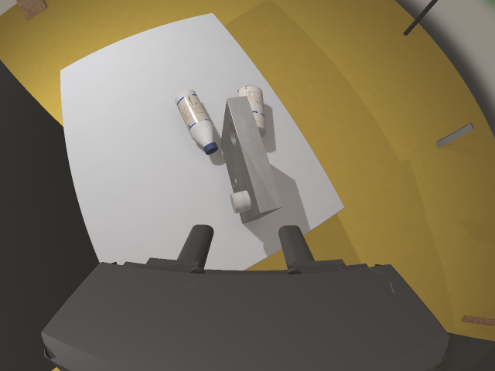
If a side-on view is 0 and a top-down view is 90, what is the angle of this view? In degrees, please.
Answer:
73
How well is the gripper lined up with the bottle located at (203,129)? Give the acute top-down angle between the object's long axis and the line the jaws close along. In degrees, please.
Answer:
62
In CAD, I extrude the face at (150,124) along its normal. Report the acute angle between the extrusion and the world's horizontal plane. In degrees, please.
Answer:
90
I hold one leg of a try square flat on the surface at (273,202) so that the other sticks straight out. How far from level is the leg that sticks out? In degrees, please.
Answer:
90
